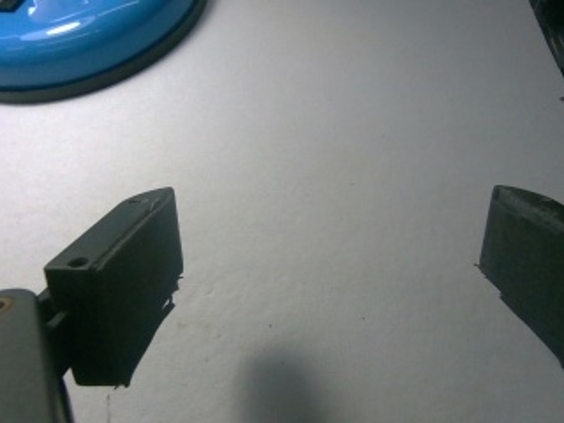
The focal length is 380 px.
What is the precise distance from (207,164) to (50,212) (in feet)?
0.194

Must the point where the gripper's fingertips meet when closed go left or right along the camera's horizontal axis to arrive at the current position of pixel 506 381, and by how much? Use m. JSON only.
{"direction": "right", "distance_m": 0.045}

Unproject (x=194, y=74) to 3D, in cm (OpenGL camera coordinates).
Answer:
(-3.9, 6.2, -17.6)

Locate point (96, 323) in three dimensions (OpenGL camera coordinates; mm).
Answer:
(-31, -19, -66)

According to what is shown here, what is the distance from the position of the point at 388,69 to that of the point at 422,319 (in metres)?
0.110

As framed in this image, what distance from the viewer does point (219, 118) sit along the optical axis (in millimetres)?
160

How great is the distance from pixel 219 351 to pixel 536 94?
156 mm

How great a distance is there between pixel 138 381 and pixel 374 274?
7.6 cm

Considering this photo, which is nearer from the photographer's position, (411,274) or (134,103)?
(411,274)

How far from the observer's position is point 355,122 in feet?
0.499

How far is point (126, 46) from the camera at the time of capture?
0.564ft

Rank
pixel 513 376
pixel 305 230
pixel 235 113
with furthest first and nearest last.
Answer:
pixel 235 113, pixel 305 230, pixel 513 376

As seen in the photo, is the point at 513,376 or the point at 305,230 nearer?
the point at 513,376

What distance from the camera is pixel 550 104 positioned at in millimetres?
146

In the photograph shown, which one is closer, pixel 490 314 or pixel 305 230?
pixel 490 314

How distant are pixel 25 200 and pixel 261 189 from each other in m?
0.089

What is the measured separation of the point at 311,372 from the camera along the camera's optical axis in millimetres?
106

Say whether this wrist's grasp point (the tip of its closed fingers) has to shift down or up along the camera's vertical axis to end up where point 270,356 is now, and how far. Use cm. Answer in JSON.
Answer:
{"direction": "down", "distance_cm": 3.5}

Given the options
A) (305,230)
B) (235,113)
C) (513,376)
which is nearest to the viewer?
(513,376)

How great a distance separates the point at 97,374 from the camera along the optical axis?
0.223ft

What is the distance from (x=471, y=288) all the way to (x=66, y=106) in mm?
178

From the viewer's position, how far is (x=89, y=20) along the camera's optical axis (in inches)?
6.61

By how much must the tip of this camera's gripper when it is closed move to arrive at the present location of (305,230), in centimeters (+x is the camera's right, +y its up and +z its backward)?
(-0.7, 0.0, -1.8)

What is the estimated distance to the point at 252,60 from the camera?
0.178 meters

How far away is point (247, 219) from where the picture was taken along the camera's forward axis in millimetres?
134

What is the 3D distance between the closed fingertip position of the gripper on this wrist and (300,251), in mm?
18

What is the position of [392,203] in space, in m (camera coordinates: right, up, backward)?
(0.038, 0.003, -0.131)
